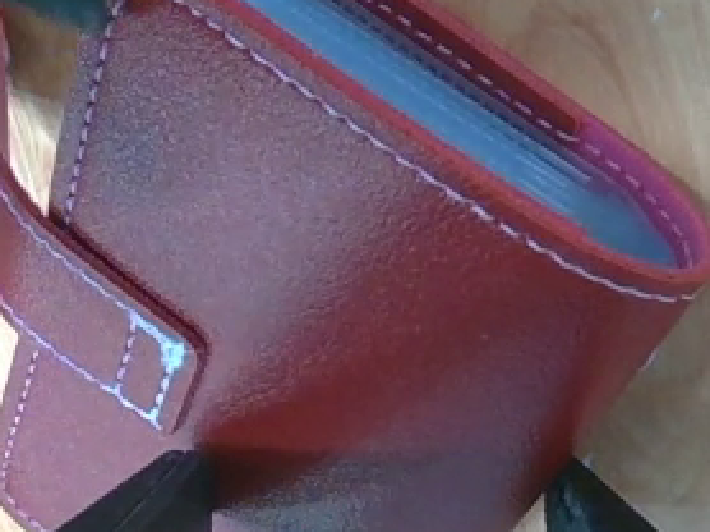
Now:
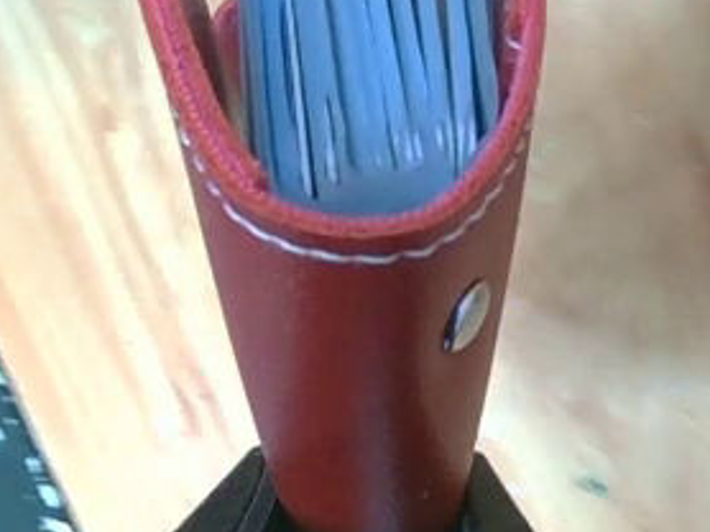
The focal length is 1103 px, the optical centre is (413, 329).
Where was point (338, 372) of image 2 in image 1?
moved
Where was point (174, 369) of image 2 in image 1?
hidden
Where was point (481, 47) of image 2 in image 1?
moved
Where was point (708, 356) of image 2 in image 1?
out of view
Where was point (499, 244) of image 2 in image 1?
moved
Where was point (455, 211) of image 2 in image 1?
moved
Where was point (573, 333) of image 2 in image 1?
out of view
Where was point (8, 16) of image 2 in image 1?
out of view
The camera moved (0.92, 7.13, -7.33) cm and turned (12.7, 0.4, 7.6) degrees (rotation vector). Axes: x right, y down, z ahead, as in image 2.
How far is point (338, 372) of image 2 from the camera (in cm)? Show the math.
In image 1: it moved, so can't triangulate
Depth by eye: about 8.8 cm
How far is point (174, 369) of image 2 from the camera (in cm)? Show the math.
In image 1: hidden, so can't triangulate
Depth by eye: about 27.0 cm
